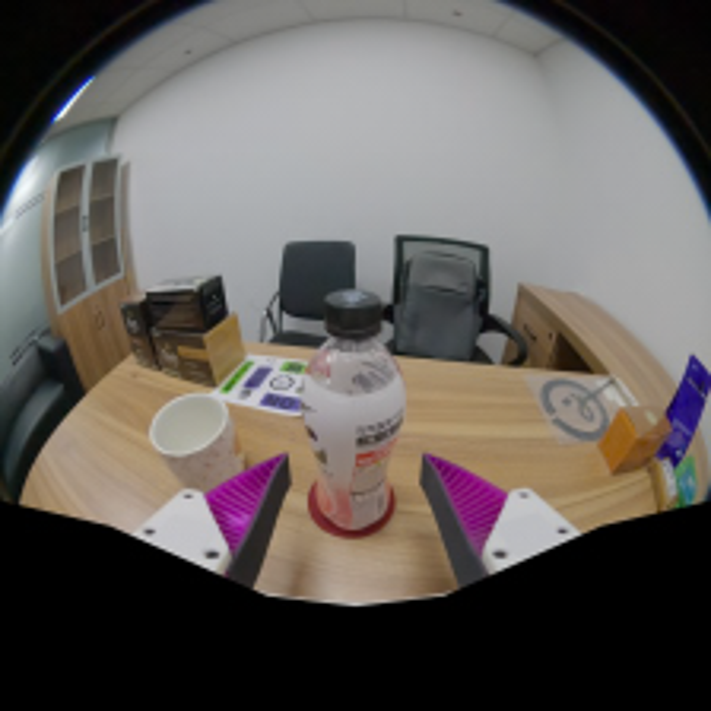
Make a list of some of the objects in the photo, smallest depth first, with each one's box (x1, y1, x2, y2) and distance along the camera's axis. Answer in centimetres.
1. plastic bottle: [302, 289, 406, 533]; 14.3 cm
2. red coaster: [308, 486, 394, 540]; 23.6 cm
3. white cup: [149, 394, 244, 492]; 27.2 cm
4. black box: [146, 276, 229, 330]; 35.1 cm
5. black box: [121, 295, 159, 368]; 39.0 cm
6. black box: [152, 314, 244, 387]; 39.1 cm
7. wooden cabinet: [505, 286, 597, 371]; 79.0 cm
8. black office chair: [384, 235, 527, 365]; 99.9 cm
9. gray backpack: [394, 251, 482, 362]; 100.1 cm
10. black office chair: [260, 241, 356, 346]; 129.6 cm

